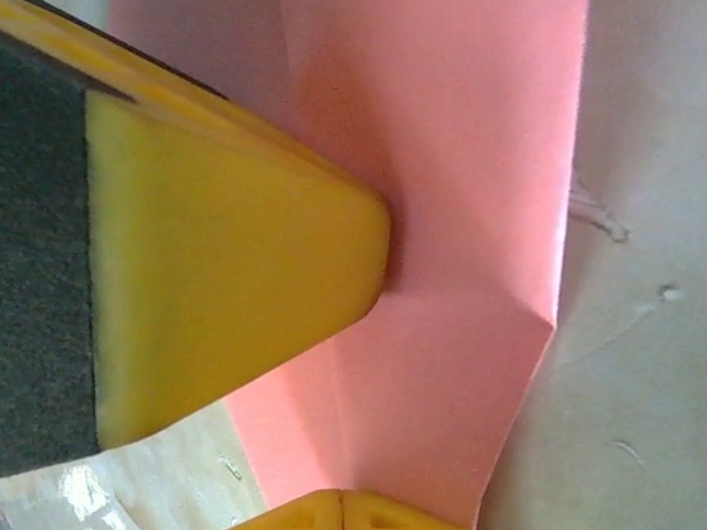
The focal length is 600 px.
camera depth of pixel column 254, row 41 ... 9.7 cm.
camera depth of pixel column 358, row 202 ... 7.2 cm.
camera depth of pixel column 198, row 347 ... 6.1 cm.
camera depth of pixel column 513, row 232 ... 7.0 cm.
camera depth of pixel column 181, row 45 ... 11.1 cm.
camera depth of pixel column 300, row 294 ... 6.9 cm.
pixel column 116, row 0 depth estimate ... 12.6 cm.
